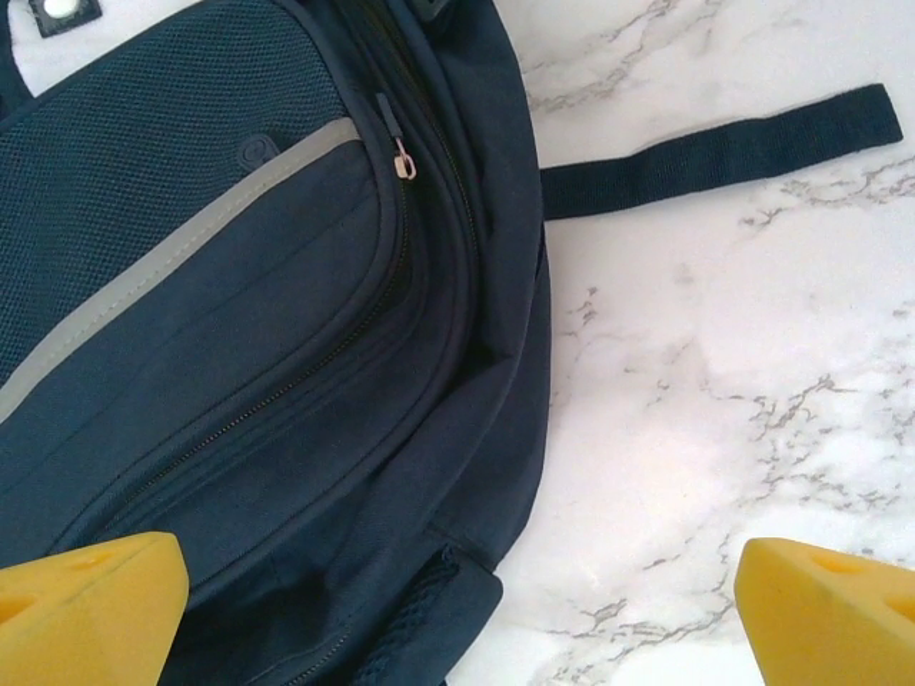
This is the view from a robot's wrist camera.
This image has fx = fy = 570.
<question>Once the photo is flipped top to bottom, which side of the frame holds the bag seen at <275, 272>, right or left?</question>
<answer>Left</answer>
<question>Suppose the arm on whichever side of the frame is closer handles the bag seen at <275, 272>. Is that the left-side arm?</question>
<answer>Yes</answer>
